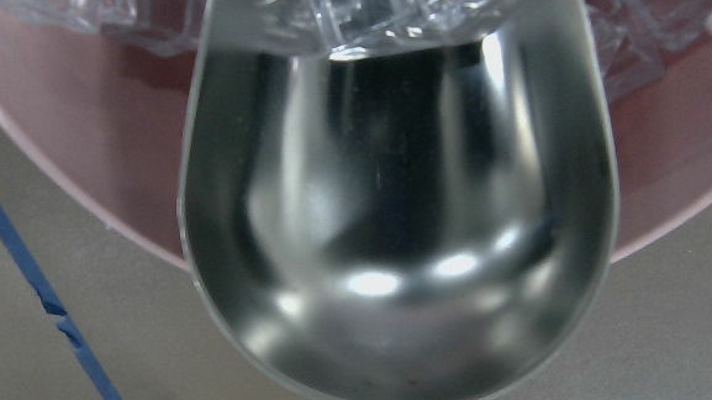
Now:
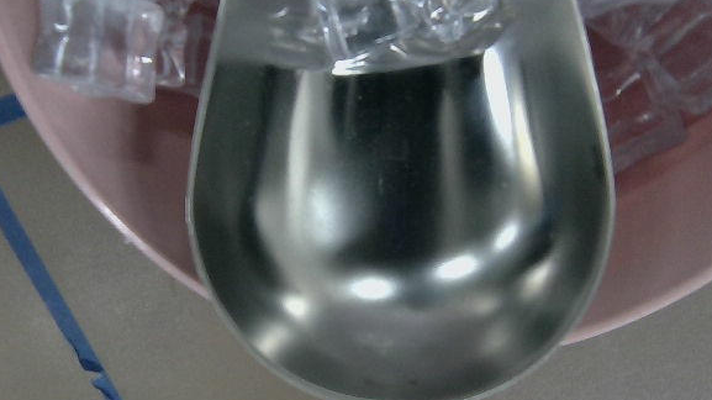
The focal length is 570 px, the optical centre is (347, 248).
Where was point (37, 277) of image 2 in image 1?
out of view
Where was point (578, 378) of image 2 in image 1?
hidden
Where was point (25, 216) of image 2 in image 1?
out of view
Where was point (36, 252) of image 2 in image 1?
out of view
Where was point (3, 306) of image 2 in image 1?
out of view
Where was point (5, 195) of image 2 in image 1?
out of view
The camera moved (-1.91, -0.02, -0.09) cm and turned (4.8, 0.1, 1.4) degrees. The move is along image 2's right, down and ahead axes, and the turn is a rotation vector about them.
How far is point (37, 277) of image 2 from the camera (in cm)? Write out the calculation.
Same point in image 1: out of view, so can't triangulate
Depth by eye ≈ 26.3 cm
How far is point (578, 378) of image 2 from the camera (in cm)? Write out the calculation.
Same point in image 1: hidden, so can't triangulate
Depth by eye ≈ 26.7 cm
